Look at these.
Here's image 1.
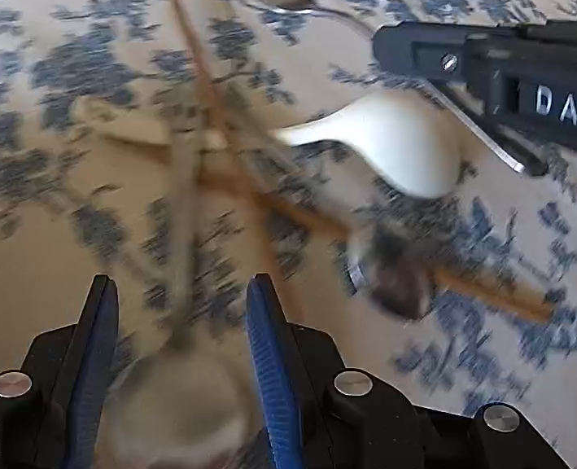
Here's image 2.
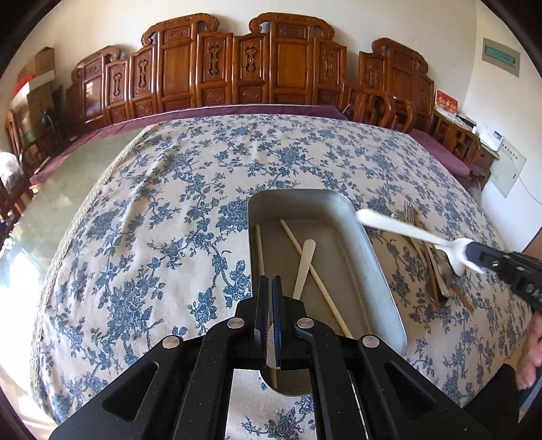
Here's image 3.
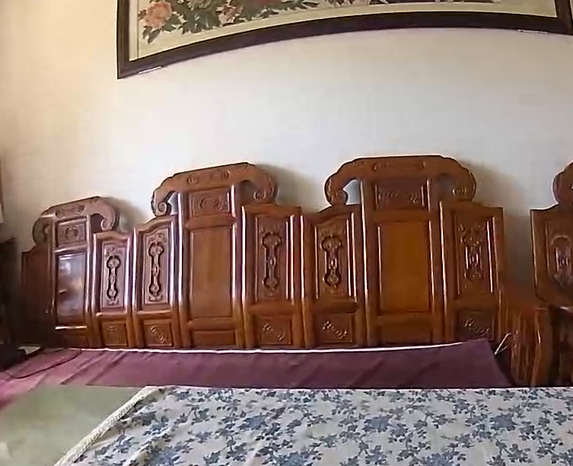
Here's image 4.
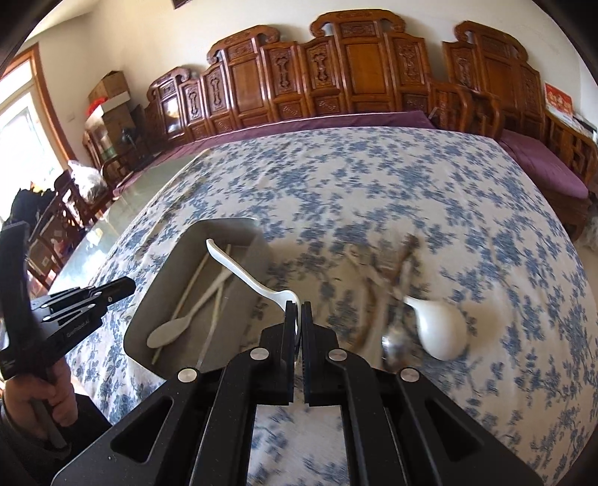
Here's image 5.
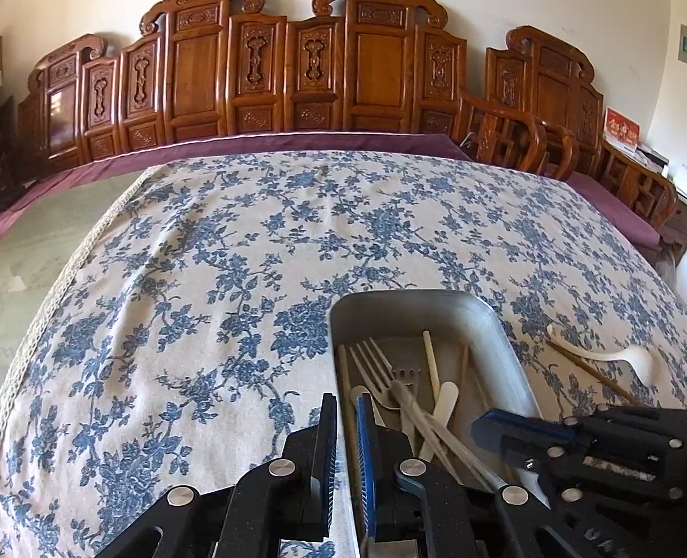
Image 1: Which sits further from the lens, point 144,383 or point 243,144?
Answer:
point 243,144
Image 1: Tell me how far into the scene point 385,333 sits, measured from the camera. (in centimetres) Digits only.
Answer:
18.4
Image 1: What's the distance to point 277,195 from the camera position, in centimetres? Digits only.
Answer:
20.2
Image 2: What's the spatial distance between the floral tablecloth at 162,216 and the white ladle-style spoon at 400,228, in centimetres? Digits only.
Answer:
30.0
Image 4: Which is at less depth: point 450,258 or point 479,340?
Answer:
point 479,340
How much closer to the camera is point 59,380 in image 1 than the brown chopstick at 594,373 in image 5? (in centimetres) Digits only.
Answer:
16.4
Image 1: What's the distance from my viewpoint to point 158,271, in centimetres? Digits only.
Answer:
17.9
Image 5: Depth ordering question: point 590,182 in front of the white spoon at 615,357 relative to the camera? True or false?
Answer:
False
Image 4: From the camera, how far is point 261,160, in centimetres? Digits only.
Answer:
53.2
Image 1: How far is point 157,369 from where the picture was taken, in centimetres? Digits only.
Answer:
16.3
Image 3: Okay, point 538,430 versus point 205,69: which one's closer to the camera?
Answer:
point 538,430
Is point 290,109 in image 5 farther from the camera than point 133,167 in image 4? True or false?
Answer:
False
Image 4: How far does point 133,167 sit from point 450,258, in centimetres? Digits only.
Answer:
204.7
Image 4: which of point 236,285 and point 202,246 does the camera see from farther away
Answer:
point 202,246
